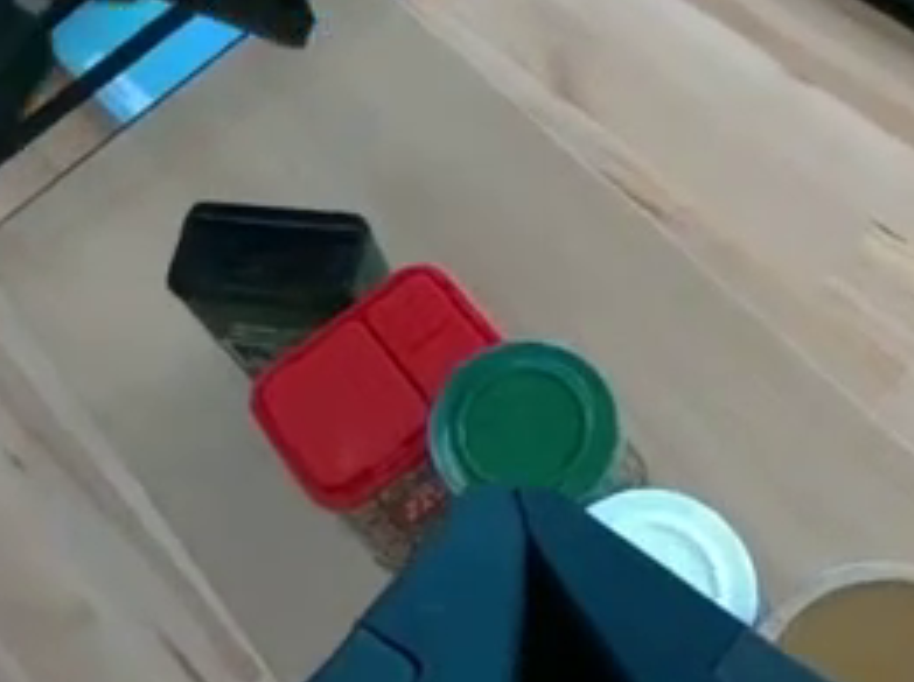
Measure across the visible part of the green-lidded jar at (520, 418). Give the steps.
Actual size ≈ 4.4 cm
Edge pixels: (433, 412), (622, 427)
Size in pixels = √((622 − 433)² + (427 − 412)²) = 190 px
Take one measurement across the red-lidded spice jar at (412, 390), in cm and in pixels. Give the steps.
Actual size ≈ 6.6 cm
Edge pixels: (309, 494), (484, 318)
Size in pixels = √((484 − 309)² + (494 − 318)²) = 248 px
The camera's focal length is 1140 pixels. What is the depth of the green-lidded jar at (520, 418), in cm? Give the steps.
Depth = focal length × actual size ÷ size in pixels = 1140 × 4.4 ÷ 190 = 26.4 cm
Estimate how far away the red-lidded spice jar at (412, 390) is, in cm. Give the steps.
Depth = focal length × actual size ÷ size in pixels = 1140 × 6.6 ÷ 248 = 30.3 cm
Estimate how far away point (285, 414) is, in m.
0.309
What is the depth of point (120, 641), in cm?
53.1
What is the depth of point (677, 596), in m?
0.079
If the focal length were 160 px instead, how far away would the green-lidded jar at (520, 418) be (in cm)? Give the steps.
Depth = focal length × actual size ÷ size in pixels = 160 × 4.4 ÷ 190 = 3.7 cm
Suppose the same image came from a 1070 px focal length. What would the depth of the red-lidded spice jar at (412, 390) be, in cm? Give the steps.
Depth = focal length × actual size ÷ size in pixels = 1070 × 6.6 ÷ 248 = 28.5 cm
